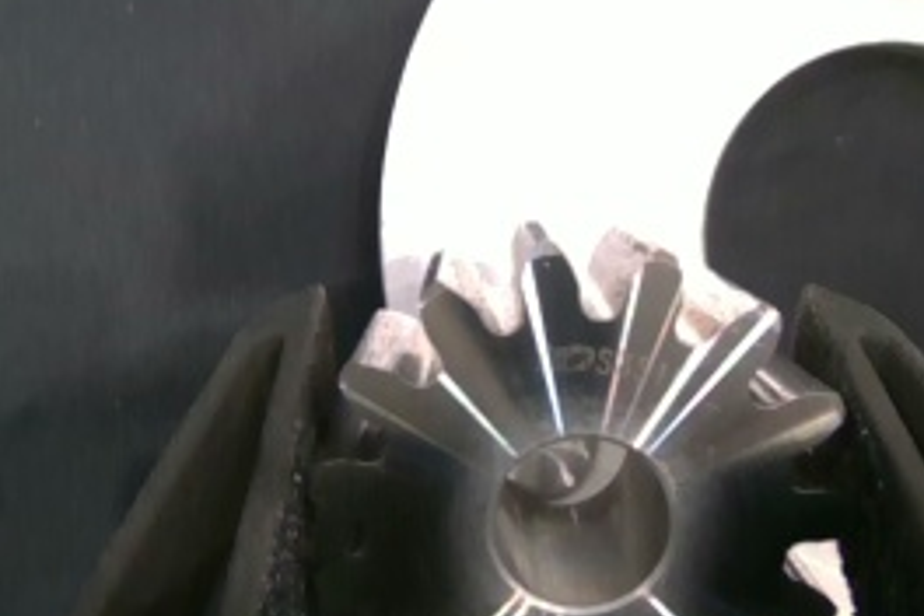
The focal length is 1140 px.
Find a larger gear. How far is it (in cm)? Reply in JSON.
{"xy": [568, 502], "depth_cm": 10.4}
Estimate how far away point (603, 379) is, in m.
0.100
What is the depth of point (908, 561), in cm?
9.1
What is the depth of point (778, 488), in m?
0.102
